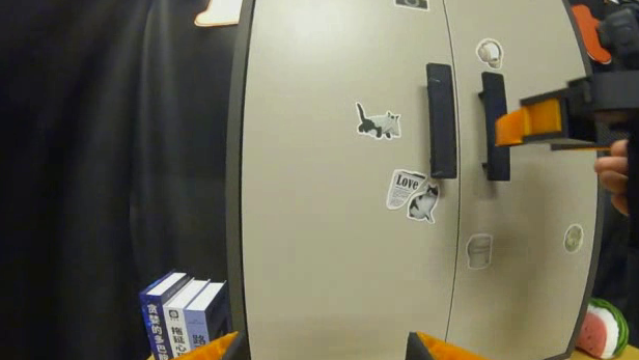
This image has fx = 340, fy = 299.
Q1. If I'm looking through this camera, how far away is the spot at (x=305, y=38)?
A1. 0.36 m

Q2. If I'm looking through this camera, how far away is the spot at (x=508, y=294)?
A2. 0.35 m

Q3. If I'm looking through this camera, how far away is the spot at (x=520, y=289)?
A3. 0.35 m

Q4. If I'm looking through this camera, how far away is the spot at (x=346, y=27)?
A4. 0.36 m

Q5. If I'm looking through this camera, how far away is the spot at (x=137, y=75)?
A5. 0.80 m

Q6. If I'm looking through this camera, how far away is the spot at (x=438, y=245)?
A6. 0.35 m

